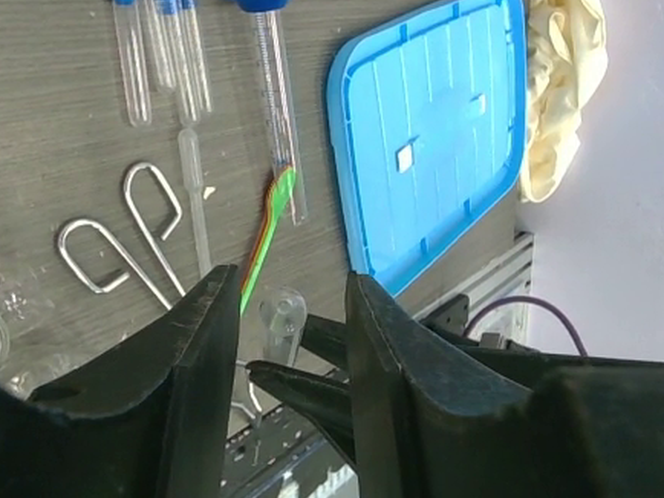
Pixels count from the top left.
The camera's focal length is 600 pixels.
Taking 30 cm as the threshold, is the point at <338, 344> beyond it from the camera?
No
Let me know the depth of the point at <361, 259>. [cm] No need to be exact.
It's 52 cm away.
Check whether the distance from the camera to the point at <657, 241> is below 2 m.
Yes
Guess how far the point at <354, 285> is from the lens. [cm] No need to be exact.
I'd estimate 13 cm.
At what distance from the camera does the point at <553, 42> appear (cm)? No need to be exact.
I'd say 72 cm.
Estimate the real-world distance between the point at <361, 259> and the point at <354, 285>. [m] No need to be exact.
Roughly 0.39 m in a straight line.
